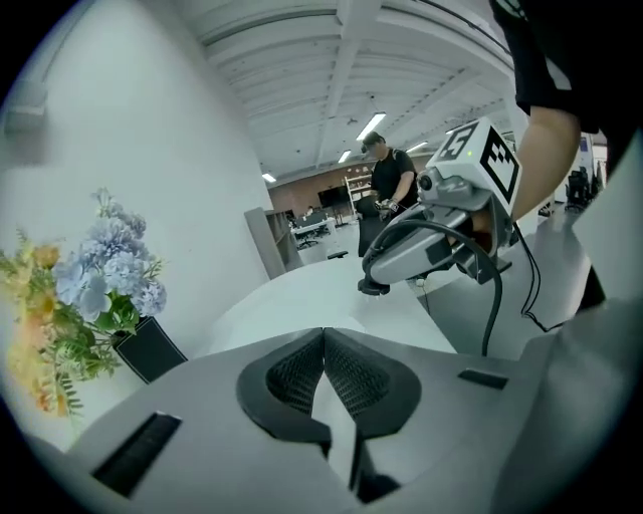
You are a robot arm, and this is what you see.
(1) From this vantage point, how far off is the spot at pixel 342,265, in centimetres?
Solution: The spot at pixel 342,265 sits about 47.7 centimetres away.
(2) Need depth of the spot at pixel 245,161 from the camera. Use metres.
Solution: Estimated at 1.228 metres.
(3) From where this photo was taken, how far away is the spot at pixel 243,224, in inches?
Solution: 36.4 inches or so.
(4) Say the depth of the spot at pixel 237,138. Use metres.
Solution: Around 1.098 metres.
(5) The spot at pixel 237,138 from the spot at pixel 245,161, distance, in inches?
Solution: I get 9.5 inches.
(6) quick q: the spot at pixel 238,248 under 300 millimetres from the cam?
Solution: No
